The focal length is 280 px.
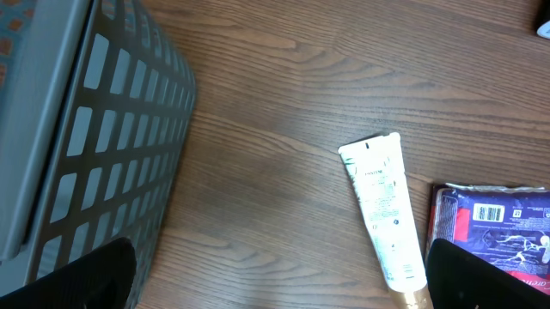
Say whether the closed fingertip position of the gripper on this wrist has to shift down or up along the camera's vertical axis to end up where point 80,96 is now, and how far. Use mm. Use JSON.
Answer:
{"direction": "up", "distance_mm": 62}

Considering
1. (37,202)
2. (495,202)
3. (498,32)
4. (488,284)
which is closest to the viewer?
(488,284)

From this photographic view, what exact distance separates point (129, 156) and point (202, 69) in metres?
0.203

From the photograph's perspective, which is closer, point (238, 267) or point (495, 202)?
point (495, 202)

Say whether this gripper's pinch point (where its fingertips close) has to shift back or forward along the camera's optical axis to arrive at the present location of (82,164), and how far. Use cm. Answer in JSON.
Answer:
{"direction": "forward", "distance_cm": 5.7}

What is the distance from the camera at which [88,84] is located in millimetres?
138

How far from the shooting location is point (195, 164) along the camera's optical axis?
0.381 m

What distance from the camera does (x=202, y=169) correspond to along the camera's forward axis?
0.381m

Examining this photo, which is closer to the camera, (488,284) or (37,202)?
(488,284)

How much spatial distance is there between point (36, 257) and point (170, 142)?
178 mm

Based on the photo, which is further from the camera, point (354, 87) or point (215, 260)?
point (215, 260)

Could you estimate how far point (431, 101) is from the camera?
0.359 meters

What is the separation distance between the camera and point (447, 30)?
35.3 centimetres

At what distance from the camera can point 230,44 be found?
14.45 inches

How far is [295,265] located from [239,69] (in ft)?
0.908

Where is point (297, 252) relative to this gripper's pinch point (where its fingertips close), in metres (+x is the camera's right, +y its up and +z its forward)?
(0.030, -0.100, 0.287)

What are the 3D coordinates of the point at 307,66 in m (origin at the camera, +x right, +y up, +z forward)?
(0.040, 0.116, 0.364)

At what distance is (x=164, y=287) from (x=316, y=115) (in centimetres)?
32.4

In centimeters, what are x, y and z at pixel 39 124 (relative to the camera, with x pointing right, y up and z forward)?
(-9.5, 1.2, 11.1)

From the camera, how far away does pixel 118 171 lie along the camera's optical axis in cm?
19.4

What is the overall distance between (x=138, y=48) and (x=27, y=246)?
0.122 meters

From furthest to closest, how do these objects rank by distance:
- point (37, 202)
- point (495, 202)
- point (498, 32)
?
point (498, 32) → point (495, 202) → point (37, 202)

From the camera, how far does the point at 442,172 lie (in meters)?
0.364

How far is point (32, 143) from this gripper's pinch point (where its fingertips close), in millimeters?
106

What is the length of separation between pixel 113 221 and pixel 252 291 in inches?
9.64

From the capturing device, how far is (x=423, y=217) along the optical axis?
0.369 m

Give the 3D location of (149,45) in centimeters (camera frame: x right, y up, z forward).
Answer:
(-8.7, 7.6, 19.1)
